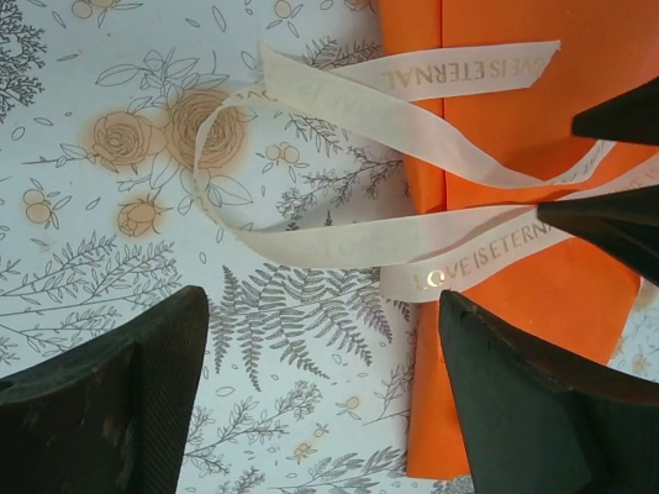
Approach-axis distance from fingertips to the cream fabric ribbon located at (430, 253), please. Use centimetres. 8 cm
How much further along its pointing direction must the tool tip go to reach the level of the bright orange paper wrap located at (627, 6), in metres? 0.21 m
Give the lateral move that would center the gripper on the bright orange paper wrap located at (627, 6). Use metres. right by 0.18 m
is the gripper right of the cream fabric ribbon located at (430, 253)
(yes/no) no
